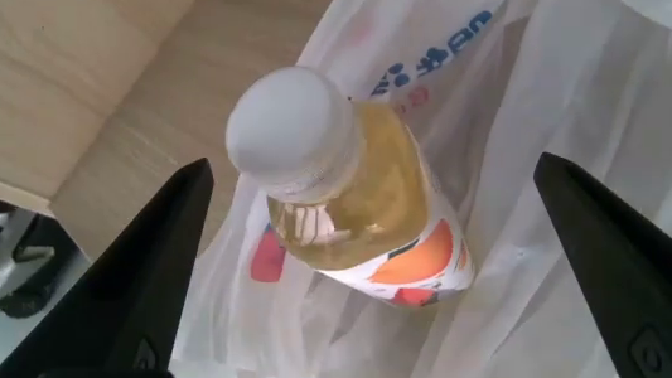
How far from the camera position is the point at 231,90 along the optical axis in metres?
0.424

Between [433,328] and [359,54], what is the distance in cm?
15.6

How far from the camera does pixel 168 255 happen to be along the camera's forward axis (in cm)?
9.0

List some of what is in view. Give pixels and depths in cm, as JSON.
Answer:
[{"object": "bag", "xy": [554, 105], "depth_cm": 26.0}]

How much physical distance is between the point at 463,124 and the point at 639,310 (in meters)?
0.212

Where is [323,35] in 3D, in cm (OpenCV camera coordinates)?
(-0.6, -7.6, 20.3)

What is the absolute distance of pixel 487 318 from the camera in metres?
0.222

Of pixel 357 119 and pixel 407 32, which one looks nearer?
pixel 357 119

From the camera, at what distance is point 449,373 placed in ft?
0.696

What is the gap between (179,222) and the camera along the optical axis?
9.7 cm

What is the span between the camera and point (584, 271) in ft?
0.320

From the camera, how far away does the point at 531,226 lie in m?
0.233

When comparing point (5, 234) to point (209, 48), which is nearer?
point (209, 48)

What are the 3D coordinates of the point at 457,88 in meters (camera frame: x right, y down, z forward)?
(0.080, -0.067, 0.272)

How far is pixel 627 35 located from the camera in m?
0.238

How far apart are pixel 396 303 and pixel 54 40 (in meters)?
0.449

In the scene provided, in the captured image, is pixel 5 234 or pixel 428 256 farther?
pixel 5 234

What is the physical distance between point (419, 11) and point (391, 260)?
0.489 feet
